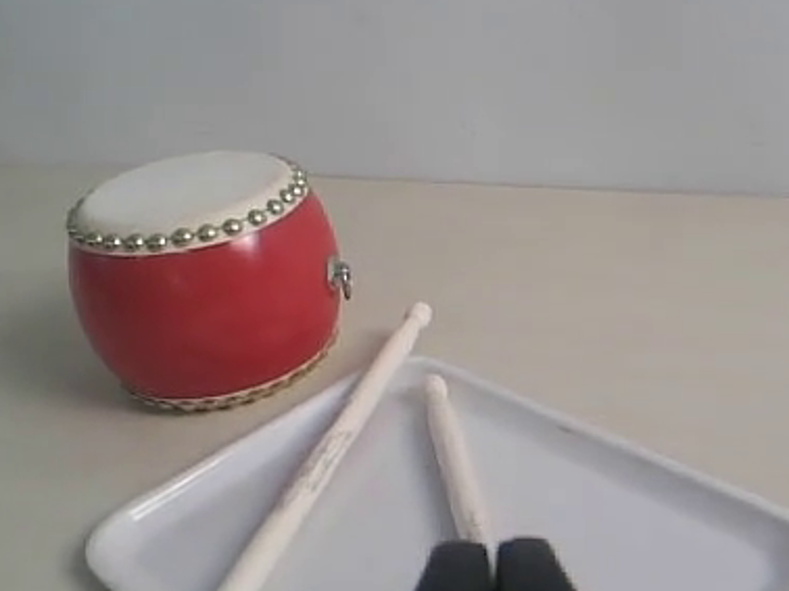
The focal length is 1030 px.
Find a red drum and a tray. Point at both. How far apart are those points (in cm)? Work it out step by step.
Red drum: at (211, 278), depth: about 49.2 cm
Tray: at (694, 571), depth: about 39.2 cm
Offset across the image: about 24.0 cm
Depth offset = 49.2 - 39.2 = 10.0 cm
Total distance = sqrt(offset across the image^2 + depth offset^2) = sqrt(24.0^2 + 10.0^2) = 26.0 cm
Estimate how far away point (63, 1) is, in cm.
86.9
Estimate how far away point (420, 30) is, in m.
0.741
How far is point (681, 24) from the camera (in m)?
0.658
